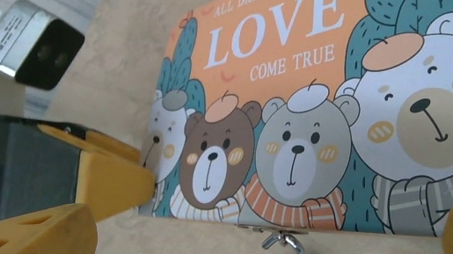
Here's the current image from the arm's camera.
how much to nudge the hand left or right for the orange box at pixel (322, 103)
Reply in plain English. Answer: 2.0 cm right or so.
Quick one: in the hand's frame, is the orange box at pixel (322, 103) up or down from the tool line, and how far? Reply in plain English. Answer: About 0.9 cm up.
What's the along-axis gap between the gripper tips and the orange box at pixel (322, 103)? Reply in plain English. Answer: 5.1 cm along the approach axis.
